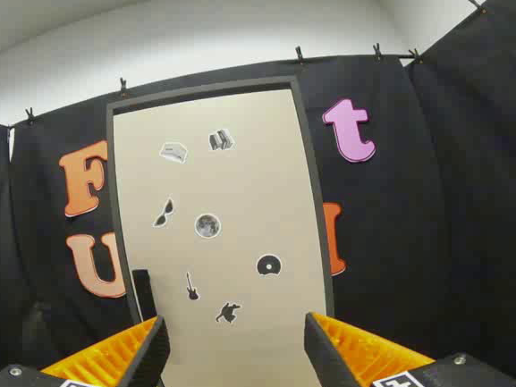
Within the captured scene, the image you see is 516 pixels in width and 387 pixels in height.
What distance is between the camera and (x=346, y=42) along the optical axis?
5.490 ft

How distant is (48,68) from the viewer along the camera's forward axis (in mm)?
1609

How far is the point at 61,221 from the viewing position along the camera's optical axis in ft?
3.35

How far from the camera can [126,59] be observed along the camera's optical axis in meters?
1.62

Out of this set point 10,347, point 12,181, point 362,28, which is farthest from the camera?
point 362,28

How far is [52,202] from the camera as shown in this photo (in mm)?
1035

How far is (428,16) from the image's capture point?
131.5 cm

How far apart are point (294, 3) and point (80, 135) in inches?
71.45

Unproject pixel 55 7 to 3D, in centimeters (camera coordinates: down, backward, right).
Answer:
(-183.8, -148.8, -162.9)

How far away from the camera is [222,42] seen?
165.4 cm

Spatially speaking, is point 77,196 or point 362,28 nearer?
point 77,196

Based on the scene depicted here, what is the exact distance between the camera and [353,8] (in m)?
1.72

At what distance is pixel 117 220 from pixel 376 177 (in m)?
0.95

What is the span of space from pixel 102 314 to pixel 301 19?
2297 millimetres

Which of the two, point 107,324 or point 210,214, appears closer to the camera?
point 210,214

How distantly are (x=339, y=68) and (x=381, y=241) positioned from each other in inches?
33.13

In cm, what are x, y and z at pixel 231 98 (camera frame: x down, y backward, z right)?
(-19.8, -50.7, -4.4)
